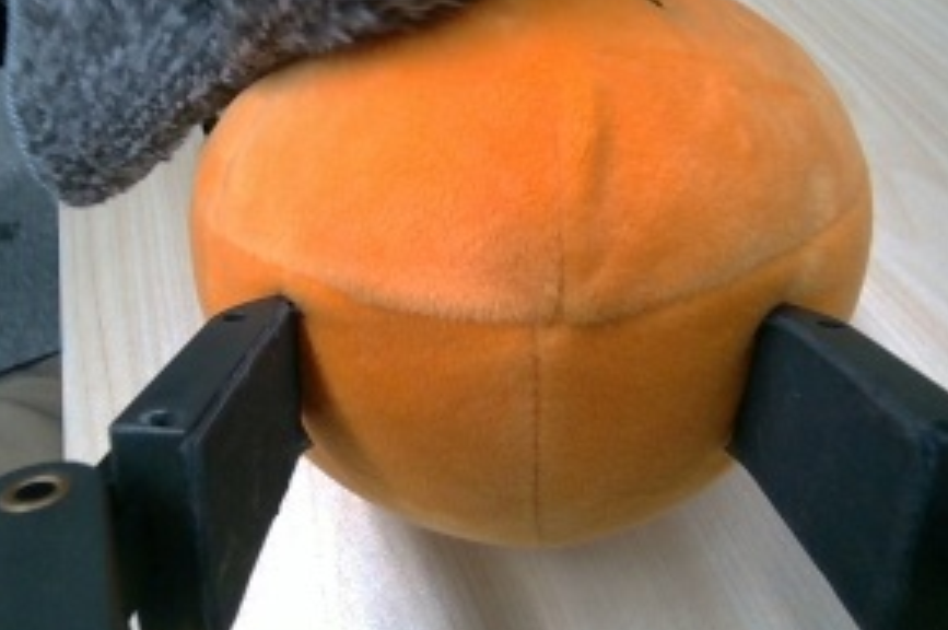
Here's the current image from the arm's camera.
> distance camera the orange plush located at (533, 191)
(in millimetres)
The camera is 79 millimetres from the orange plush located at (533, 191).
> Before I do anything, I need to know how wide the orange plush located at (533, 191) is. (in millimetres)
78 millimetres, roughly.
